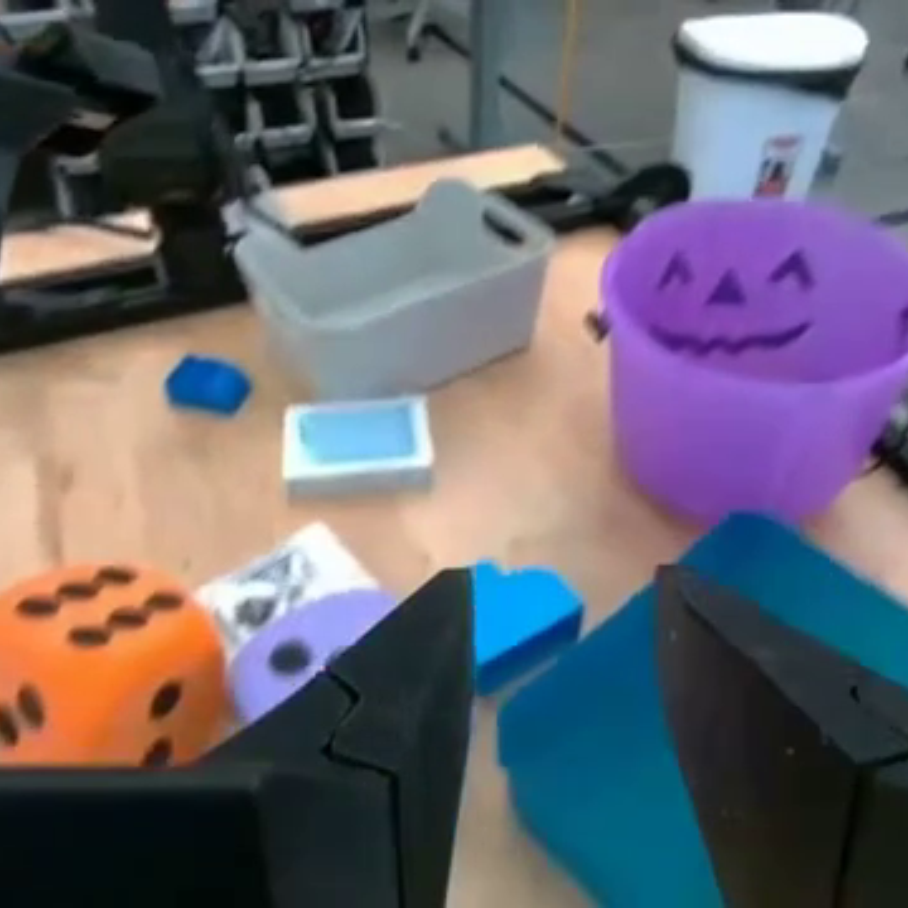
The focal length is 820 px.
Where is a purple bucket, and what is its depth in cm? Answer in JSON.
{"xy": [775, 306], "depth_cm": 52.5}
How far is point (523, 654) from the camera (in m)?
0.399
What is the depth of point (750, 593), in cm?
42.7
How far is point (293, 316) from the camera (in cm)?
50.9
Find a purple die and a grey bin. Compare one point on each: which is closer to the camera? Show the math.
Purple die: at (288, 651), depth ≈ 32.9 cm
Grey bin: at (372, 324), depth ≈ 50.1 cm
Depths: 32.9 < 50.1
Closer to the camera: purple die
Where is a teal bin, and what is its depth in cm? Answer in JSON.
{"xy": [586, 747], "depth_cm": 37.8}
